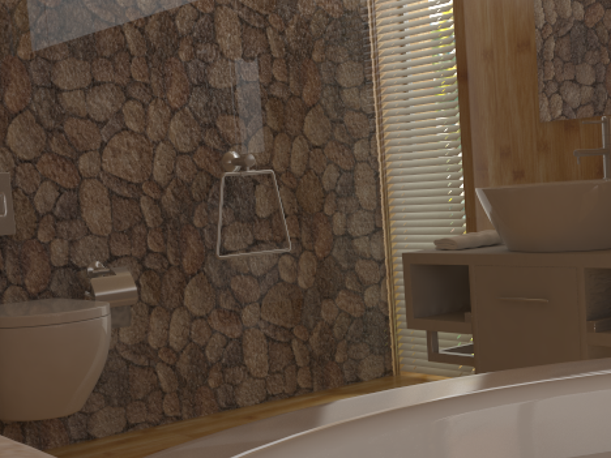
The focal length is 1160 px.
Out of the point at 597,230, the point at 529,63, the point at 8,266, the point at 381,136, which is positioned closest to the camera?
the point at 597,230

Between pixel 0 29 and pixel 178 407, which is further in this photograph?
pixel 178 407

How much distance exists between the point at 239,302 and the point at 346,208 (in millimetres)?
626

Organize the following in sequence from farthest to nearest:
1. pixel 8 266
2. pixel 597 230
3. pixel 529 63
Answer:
pixel 529 63 → pixel 8 266 → pixel 597 230

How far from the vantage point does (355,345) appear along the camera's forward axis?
4.69 m

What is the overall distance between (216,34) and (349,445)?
3733 millimetres

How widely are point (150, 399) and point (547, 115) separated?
1726mm

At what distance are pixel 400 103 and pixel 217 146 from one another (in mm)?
832

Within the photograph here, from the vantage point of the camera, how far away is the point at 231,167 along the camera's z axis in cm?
432

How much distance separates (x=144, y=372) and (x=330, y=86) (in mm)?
1361

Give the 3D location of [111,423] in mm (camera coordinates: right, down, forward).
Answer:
(-675, 679, 4044)

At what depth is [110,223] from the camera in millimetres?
4058

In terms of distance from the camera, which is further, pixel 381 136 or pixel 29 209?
pixel 381 136

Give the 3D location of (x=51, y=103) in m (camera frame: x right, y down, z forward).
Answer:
(-0.84, -0.41, 3.94)

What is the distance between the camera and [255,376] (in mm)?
4398

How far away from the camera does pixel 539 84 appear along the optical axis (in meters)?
4.07

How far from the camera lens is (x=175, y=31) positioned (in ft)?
13.8

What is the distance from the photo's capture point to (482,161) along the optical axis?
4.34 metres

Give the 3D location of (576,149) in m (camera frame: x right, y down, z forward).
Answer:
(0.93, -0.27, 3.97)

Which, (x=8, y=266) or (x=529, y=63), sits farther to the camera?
(x=529, y=63)

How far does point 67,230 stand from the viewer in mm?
3963

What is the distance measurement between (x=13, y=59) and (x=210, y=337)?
1.19 meters

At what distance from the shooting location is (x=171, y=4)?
166 inches
